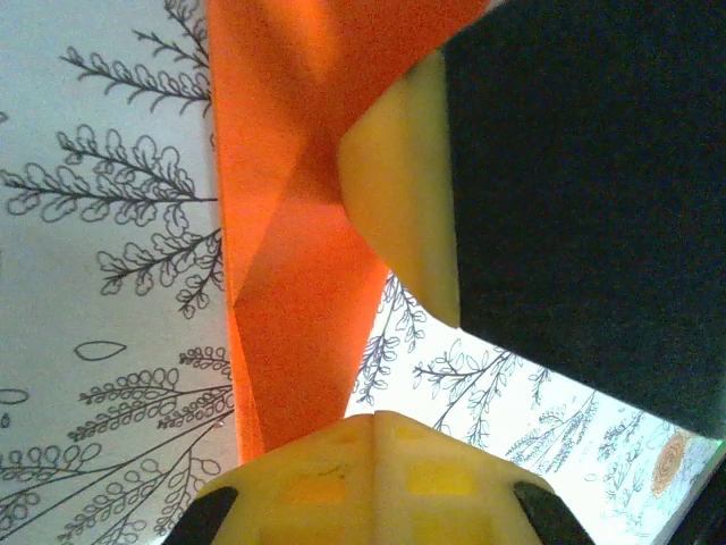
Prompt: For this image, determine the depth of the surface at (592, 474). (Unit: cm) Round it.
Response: 19 cm

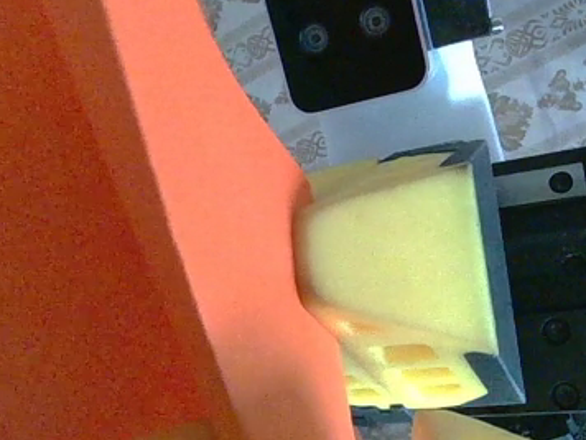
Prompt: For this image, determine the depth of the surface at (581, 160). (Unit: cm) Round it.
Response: 17 cm

